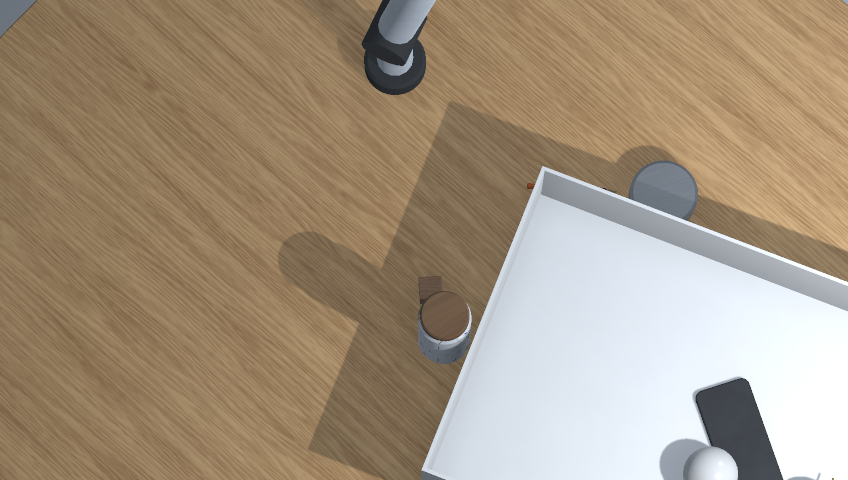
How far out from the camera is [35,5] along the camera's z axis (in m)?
3.876

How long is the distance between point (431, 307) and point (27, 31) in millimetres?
657

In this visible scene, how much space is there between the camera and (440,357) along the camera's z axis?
3725 mm

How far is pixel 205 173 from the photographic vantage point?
382.6cm

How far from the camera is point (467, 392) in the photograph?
3759 millimetres

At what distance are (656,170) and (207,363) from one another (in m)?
0.604

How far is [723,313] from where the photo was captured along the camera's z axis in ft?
12.412

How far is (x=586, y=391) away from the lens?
3760 millimetres

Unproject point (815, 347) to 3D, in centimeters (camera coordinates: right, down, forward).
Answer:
(48.3, 13.3, 377.4)

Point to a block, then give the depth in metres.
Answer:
(429,286), 3.764 metres

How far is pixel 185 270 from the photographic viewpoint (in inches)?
149.49

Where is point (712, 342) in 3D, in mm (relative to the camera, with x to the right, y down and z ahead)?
(356, 126, 3775)

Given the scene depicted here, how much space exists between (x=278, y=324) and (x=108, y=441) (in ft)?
0.831

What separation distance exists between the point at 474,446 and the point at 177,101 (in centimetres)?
57.6

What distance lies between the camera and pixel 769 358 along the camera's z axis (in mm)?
3770
